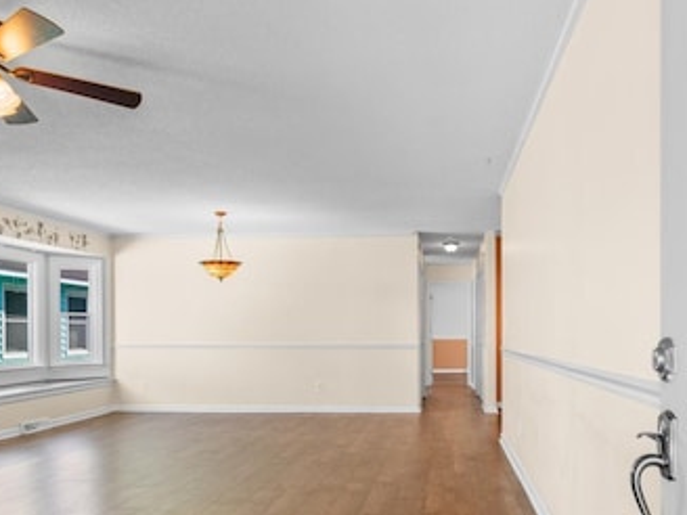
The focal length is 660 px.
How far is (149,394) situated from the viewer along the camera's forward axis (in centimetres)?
871

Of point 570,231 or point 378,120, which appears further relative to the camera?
point 378,120

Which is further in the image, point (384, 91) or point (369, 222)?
point (369, 222)

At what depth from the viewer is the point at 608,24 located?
209cm

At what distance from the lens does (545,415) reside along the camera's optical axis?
3340 mm

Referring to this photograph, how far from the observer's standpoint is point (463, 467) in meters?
4.74

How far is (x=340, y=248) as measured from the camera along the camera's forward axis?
8536 mm

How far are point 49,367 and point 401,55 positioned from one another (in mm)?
6401

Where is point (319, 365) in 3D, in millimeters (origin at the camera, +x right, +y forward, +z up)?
(-292, 8456, -1395)

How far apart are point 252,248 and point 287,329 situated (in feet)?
3.72

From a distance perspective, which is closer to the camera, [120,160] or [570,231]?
[570,231]

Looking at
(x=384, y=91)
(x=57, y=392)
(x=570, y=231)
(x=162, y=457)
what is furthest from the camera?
(x=57, y=392)

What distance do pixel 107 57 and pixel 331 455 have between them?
3468 millimetres

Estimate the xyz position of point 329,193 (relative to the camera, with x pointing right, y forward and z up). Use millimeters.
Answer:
(-104, 6096, 556)

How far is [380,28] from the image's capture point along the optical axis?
2.81 metres

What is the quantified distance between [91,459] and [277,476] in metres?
1.76

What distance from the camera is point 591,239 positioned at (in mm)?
2280

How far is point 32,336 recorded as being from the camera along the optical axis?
25.6 feet

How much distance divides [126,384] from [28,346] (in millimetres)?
1395

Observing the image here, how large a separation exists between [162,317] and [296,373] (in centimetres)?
188

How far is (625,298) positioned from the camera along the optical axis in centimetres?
184

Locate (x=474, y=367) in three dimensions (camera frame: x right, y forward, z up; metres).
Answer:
(2.13, 10.44, -1.78)

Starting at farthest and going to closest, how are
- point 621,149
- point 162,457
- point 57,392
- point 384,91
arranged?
point 57,392
point 162,457
point 384,91
point 621,149
